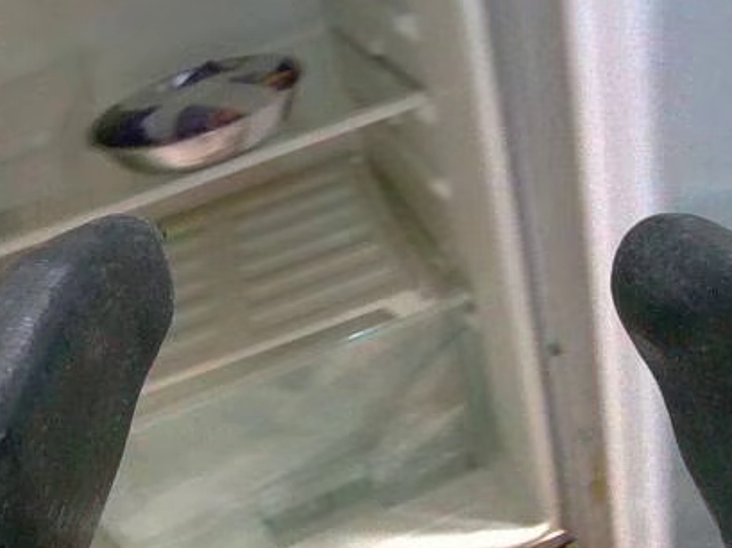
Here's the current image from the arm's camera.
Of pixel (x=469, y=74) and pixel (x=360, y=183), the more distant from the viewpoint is pixel (x=360, y=183).
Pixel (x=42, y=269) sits 7.4 centimetres from the camera.
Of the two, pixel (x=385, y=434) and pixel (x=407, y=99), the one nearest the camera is pixel (x=407, y=99).
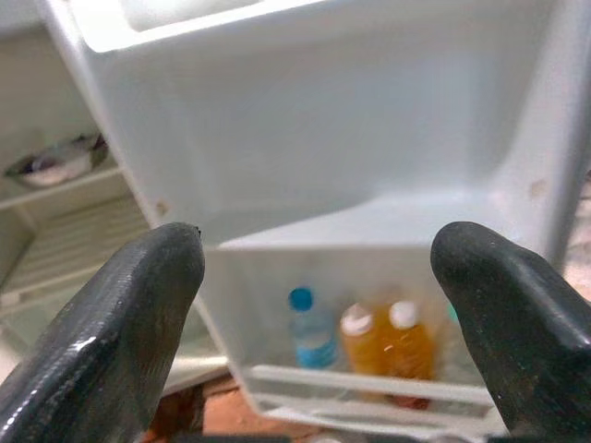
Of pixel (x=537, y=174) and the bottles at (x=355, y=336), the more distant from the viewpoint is the bottles at (x=355, y=336).
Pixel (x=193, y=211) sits 42.0 centimetres from the camera.
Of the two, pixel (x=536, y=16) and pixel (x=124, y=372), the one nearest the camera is pixel (x=124, y=372).
